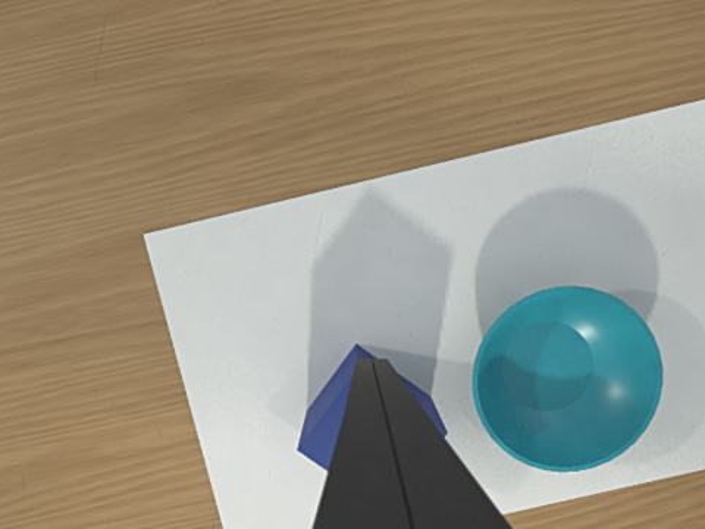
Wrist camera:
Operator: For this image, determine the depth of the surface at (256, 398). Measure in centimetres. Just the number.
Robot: 30.6
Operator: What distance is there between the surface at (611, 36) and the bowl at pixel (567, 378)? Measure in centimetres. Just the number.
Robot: 21.3
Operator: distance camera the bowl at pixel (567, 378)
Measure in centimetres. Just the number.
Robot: 30.1
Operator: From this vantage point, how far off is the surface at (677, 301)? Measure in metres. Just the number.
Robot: 0.302
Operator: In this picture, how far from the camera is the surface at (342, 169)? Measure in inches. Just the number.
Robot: 11.6
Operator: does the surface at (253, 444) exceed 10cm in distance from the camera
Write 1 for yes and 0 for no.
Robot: 1
